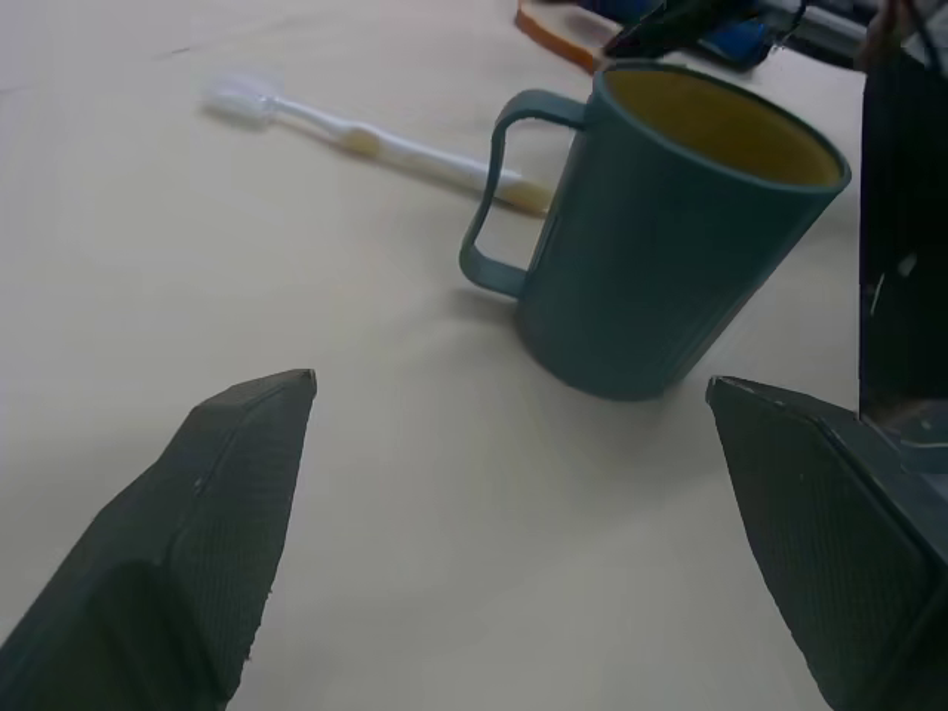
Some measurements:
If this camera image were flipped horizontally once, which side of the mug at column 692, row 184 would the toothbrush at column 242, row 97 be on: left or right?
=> right
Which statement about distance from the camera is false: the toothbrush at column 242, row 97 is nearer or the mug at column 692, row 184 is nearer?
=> the toothbrush is nearer
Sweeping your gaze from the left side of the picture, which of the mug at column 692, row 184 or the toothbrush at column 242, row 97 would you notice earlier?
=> the toothbrush
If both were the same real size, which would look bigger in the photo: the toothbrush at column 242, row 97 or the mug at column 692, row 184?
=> the mug
